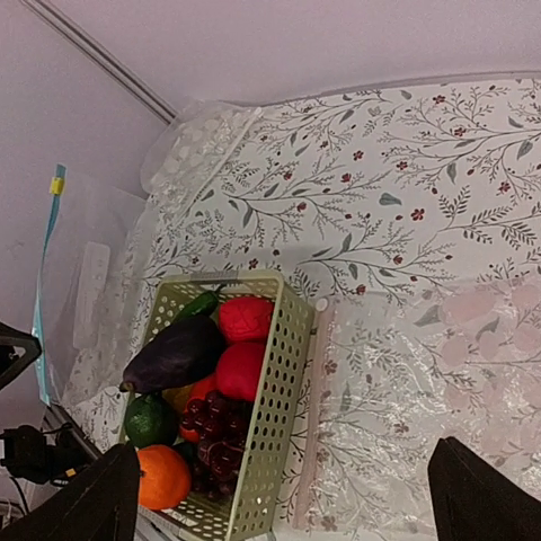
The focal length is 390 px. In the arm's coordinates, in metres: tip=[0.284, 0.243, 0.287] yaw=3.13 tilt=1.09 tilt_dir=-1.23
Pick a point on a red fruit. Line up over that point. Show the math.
Red fruit: pixel (238, 372)
Where the gripper would land: (454, 457)
Gap right in the picture ≈ -0.183 m
Gap up in the picture ≈ 0.102 m
Picture right, in the arm's axes = (cos(yaw), sin(yaw)) = (cos(3.13), sin(3.13)) = (-1.000, 0.012)
Picture up, in the arm's axes = (-sin(yaw), cos(yaw)) = (-0.012, -1.000)
Move = gap right · picture right + gap up · picture up = -0.183 · (-1.000, 0.012) + 0.102 · (-0.012, -1.000) = (0.182, -0.104) m
New position = tip + move = (0.284, 0.243) + (0.182, -0.104) = (0.466, 0.139) m
Distance to move = √(0.182² + (-0.104)²) = 0.210 m
Already lined up (within 0.02 m)? 0.210 ≥ 0.02, so no
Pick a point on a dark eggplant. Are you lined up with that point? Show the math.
Dark eggplant: pixel (183, 354)
Where the gripper would land: (454, 457)
Gap right in the picture ≈ -0.247 m
Gap up in the picture ≈ 0.127 m
Picture right, in the arm's axes = (cos(yaw), sin(yaw)) = (cos(3.13), sin(3.13)) = (-1.000, 0.012)
Picture up, in the arm's axes = (-sin(yaw), cos(yaw)) = (-0.012, -1.000)
Move = gap right · picture right + gap up · picture up = -0.247 · (-1.000, 0.012) + 0.127 · (-0.012, -1.000) = (0.245, -0.130) m
New position = tip + move = (0.284, 0.243) + (0.245, -0.130) = (0.529, 0.113) m
Distance to move = √(0.245² + (-0.130)²) = 0.277 m
Lined up (within 0.02 m)? 0.277 ≥ 0.02, so no
